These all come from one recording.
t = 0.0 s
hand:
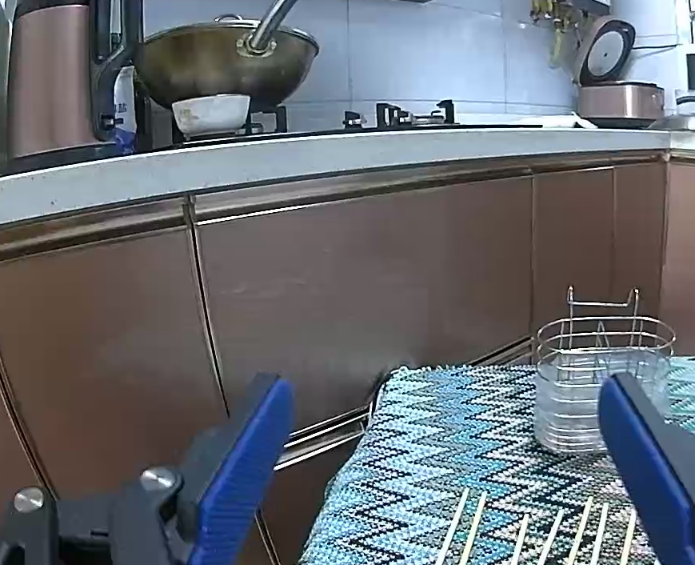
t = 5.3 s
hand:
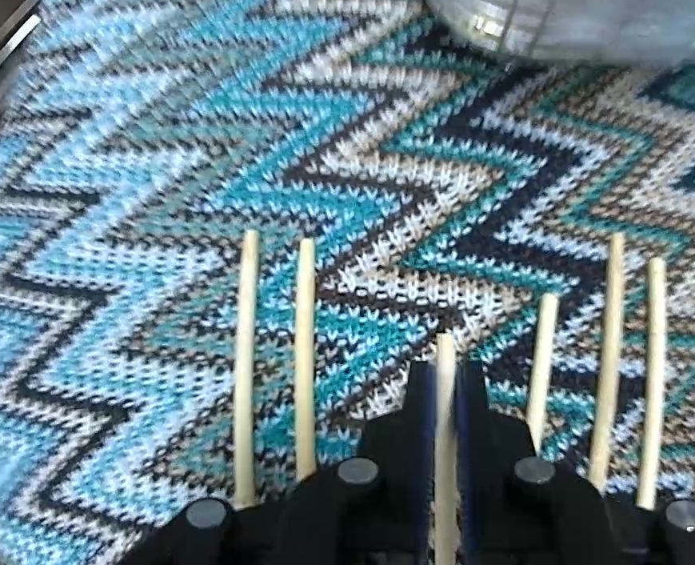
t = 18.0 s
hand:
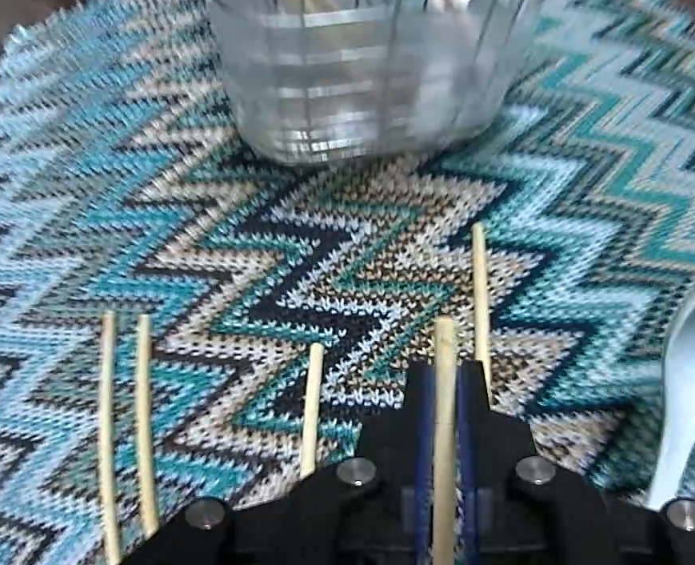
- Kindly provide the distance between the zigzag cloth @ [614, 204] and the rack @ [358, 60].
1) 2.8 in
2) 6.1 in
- 2
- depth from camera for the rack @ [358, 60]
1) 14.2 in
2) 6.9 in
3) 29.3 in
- 2
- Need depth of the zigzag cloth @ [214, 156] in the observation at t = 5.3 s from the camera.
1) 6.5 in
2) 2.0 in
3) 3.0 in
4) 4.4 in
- 1
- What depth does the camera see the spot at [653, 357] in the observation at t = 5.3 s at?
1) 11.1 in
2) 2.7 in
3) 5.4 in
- 3
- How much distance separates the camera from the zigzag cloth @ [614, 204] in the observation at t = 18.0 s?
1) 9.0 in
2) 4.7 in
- 1
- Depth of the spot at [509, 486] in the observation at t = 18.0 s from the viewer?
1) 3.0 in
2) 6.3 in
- 1
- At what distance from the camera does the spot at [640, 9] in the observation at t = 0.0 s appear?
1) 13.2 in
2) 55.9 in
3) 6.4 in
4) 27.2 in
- 2
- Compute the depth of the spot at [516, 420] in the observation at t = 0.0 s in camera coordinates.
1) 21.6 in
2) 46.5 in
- 1
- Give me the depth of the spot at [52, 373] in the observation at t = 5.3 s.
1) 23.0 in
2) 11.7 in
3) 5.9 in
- 3
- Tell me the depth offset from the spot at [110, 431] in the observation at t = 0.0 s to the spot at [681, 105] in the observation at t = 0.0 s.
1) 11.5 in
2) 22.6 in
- 2
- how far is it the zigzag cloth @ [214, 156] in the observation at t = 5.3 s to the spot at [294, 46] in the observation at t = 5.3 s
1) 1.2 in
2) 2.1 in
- 2
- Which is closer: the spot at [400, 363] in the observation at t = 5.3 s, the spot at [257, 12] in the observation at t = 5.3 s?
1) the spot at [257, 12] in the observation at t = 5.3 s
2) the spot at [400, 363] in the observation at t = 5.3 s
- 2
